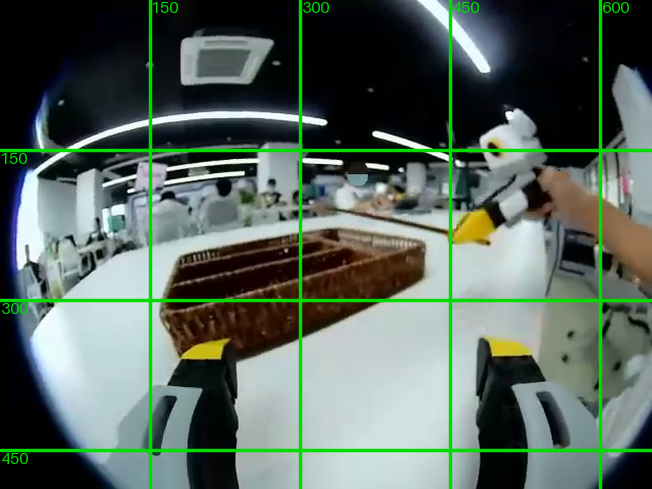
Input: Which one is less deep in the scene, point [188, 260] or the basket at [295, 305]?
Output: the basket at [295, 305]
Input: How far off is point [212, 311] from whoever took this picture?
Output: 140 millimeters
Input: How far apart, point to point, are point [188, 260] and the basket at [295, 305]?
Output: 270 millimeters
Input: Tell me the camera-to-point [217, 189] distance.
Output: 1988 millimeters
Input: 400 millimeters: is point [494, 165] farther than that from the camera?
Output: nope
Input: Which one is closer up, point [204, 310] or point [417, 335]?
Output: point [204, 310]
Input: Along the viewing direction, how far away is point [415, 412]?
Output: 99 millimeters
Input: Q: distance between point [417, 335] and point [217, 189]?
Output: 2450 millimeters
